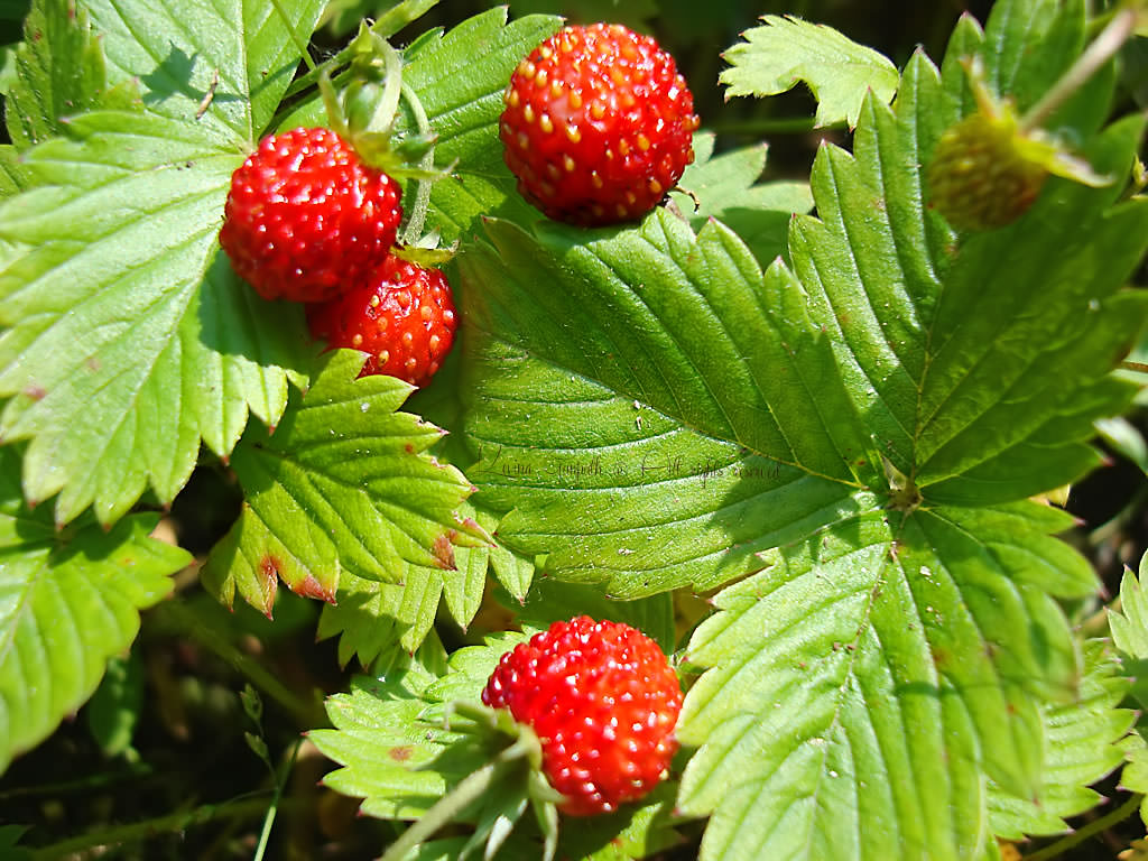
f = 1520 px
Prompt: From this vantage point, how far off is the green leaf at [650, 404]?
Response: About 10.0 cm

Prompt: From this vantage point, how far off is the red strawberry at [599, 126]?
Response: About 9.3 cm

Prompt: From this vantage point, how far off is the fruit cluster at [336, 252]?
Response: About 9.3 cm

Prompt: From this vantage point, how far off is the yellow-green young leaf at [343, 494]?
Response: About 9.9 cm

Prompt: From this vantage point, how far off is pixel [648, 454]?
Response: About 9.9 cm

